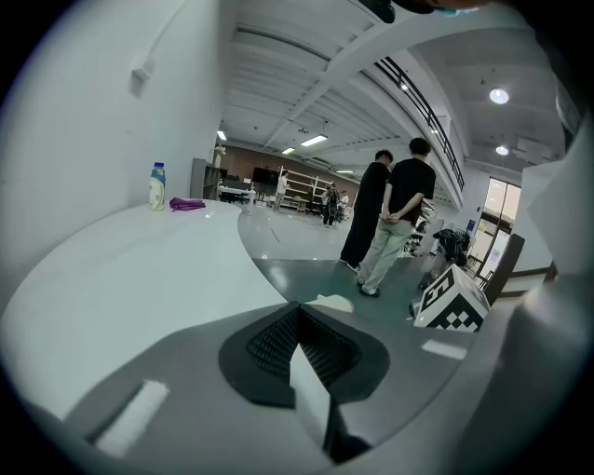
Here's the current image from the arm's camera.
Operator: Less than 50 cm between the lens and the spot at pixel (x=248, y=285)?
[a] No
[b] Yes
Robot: b
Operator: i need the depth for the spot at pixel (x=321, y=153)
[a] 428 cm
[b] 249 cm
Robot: a
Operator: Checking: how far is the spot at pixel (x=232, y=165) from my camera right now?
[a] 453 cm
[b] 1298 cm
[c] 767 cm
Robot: a
